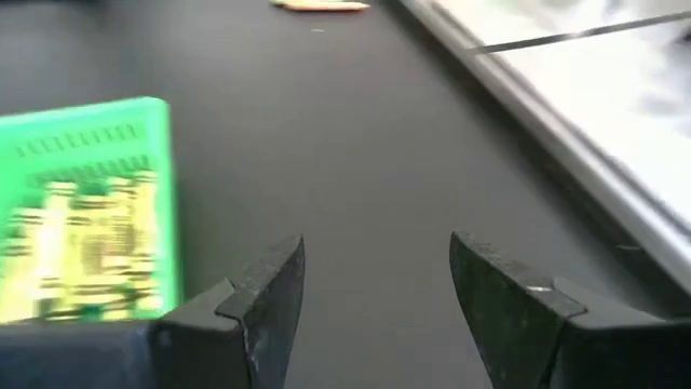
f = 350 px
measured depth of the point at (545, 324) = 6 centimeters.
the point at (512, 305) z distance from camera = 7 centimeters.
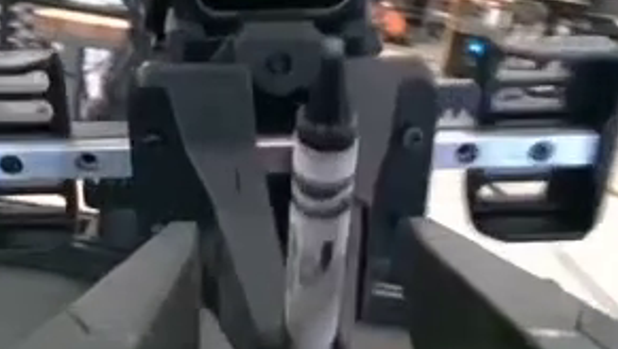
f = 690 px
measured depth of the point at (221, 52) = 19 centimeters.
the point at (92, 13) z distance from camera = 182 centimeters.
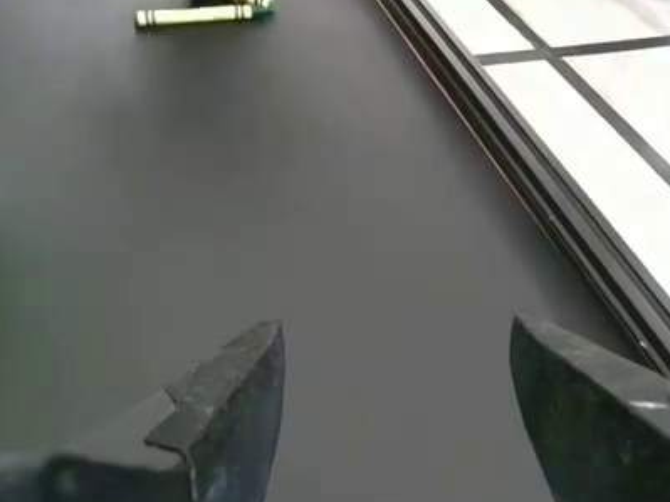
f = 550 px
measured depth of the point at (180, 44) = 37 centimeters.
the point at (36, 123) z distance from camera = 31 centimeters.
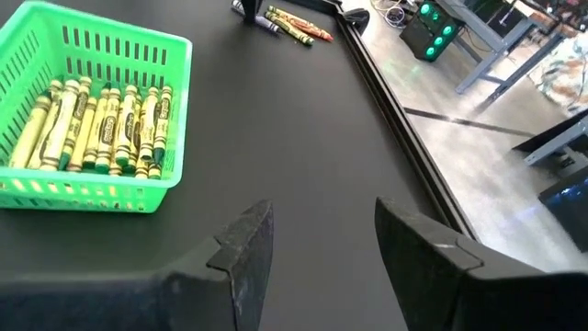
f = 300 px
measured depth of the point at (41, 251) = 17 centimeters.
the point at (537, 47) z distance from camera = 310 centimeters.
